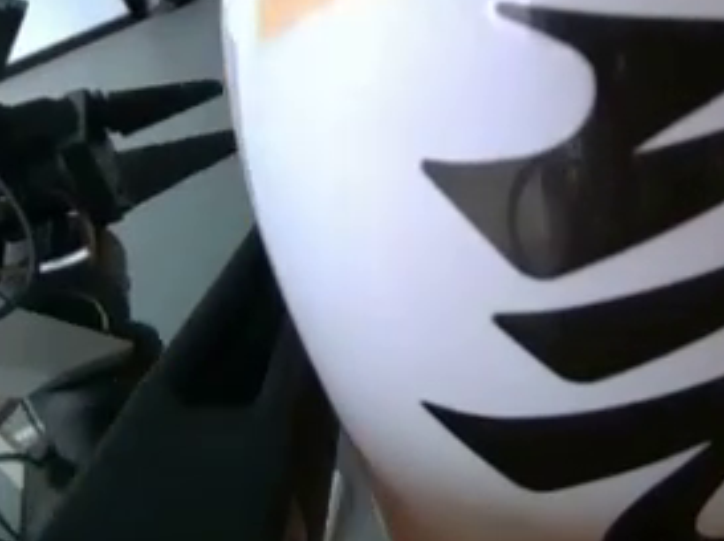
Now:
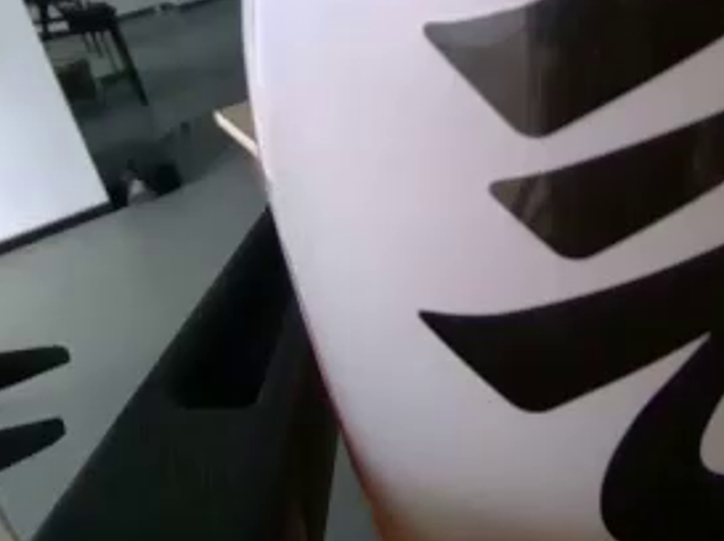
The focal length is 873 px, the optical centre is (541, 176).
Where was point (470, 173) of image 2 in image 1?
moved
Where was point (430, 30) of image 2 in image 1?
moved
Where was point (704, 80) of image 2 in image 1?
moved
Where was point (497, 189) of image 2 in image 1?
moved
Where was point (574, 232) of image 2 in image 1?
moved
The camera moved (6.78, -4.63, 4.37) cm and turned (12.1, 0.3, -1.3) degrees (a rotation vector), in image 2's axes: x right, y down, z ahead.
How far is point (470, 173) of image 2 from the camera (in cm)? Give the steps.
In image 1: it moved, so can't triangulate
Depth ≈ 6.2 cm
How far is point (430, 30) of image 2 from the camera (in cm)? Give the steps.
In image 1: it moved, so can't triangulate
Depth ≈ 5.9 cm
